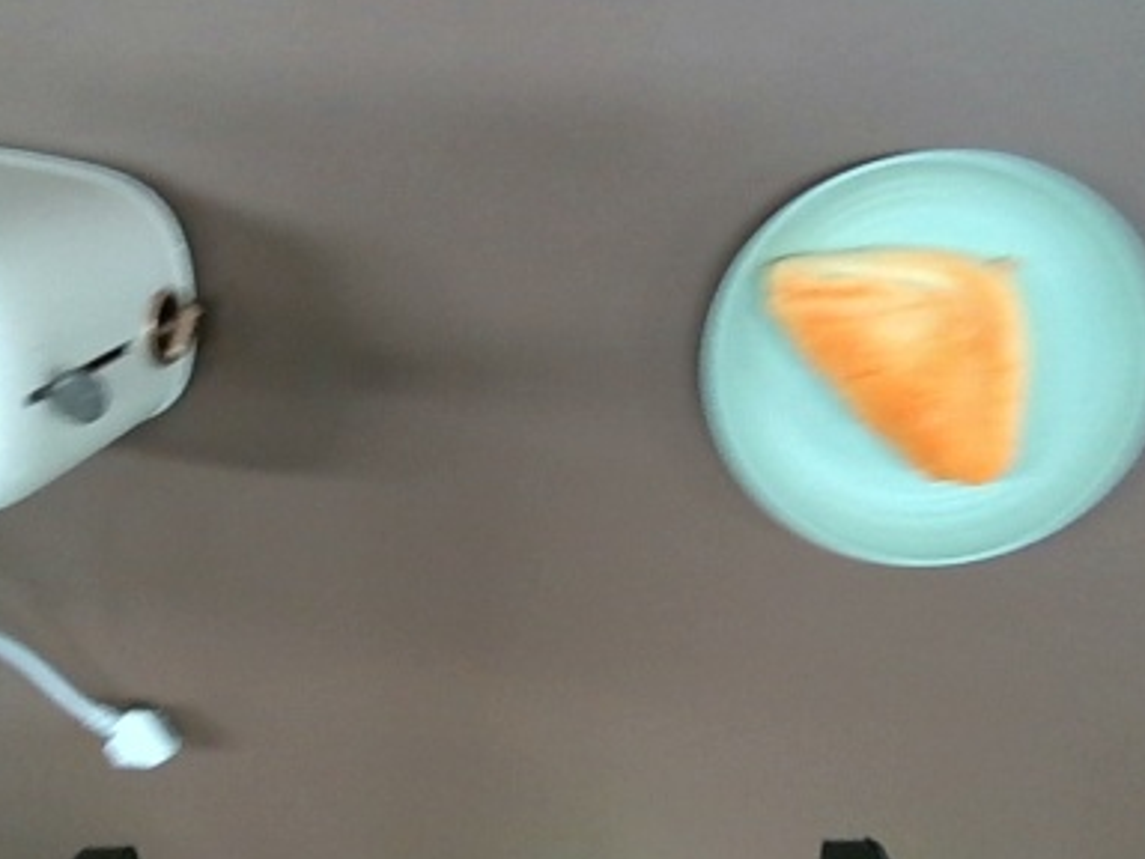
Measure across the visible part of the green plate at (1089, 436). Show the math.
Physical span ~ 19.8 cm
Opposite edges: (936, 153), (936, 565)
Span in the image = 565 - 153 = 412 px
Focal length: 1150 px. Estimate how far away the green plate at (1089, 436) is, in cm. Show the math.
Depth = focal length * physical span / span in the image = 1150 * 19.8 / 412 = 55.3 cm
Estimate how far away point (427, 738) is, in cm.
68.3
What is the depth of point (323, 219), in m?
0.577
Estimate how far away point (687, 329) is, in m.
0.561
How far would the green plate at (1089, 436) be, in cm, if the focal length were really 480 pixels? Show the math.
Depth = focal length * physical span / span in the image = 480 * 19.8 / 412 = 23.1 cm
